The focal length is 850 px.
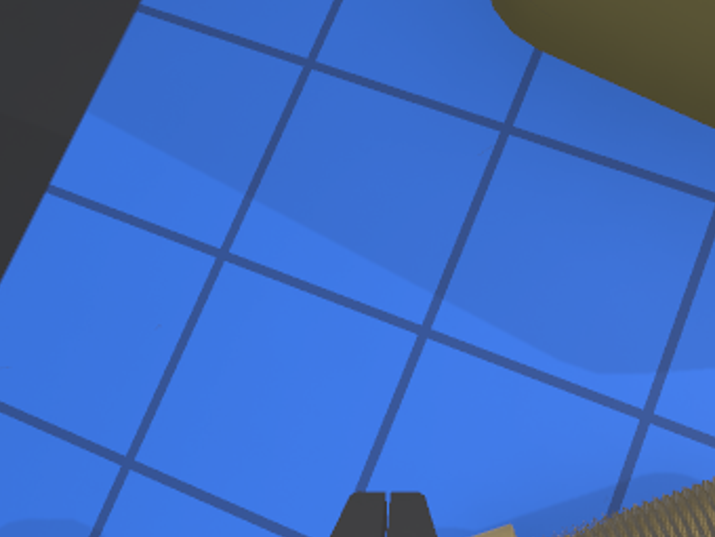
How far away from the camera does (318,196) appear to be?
186mm

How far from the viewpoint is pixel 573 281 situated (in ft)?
0.56

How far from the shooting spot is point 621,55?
0.17 meters

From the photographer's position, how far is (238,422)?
17.7 centimetres

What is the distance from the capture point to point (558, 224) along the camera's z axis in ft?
0.57

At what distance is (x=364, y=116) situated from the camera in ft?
0.62
